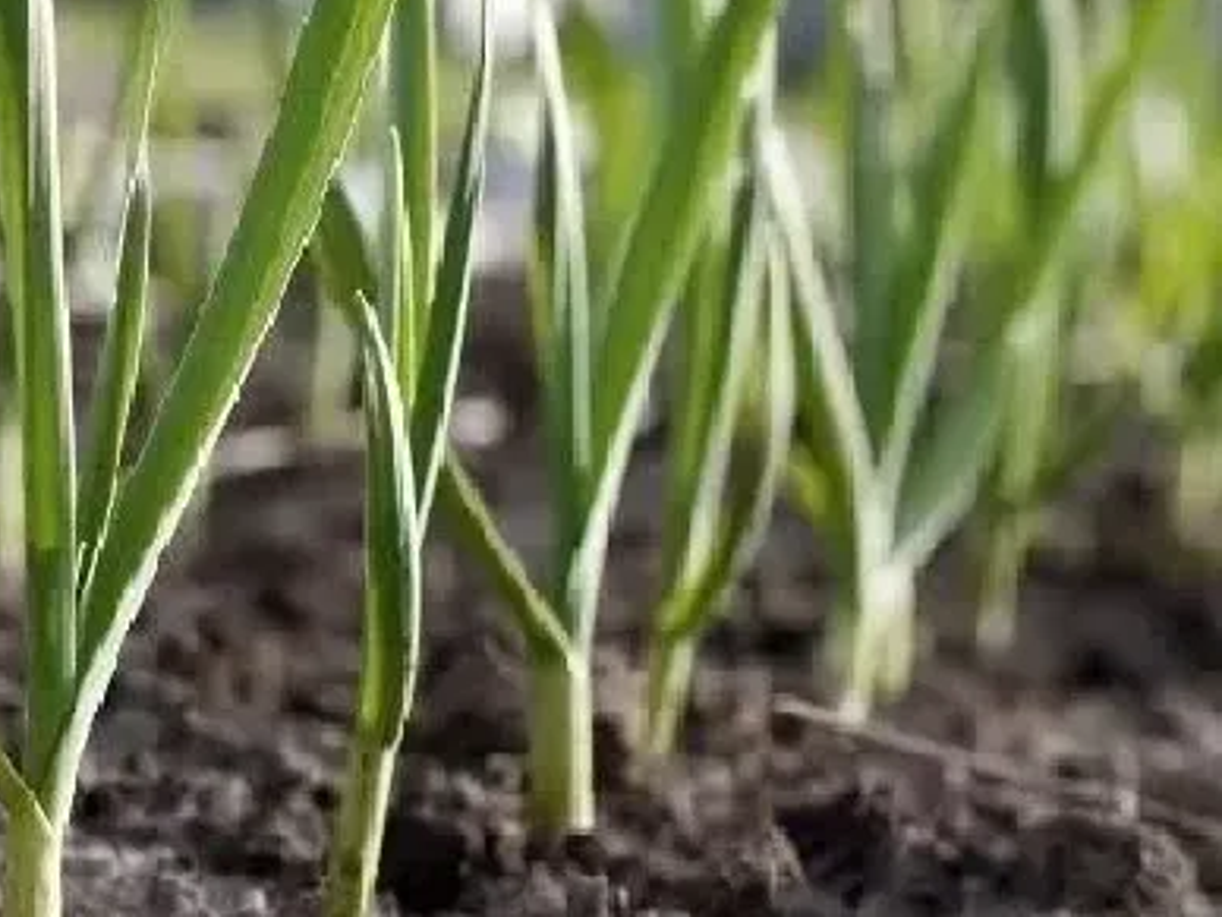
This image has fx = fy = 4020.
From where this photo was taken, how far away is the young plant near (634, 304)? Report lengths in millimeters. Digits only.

749

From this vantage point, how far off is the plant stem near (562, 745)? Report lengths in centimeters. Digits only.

76.9

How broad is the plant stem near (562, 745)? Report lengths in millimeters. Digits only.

11

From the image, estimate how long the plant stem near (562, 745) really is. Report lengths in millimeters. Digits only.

35

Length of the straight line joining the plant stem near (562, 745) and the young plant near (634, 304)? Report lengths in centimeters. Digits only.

8.7

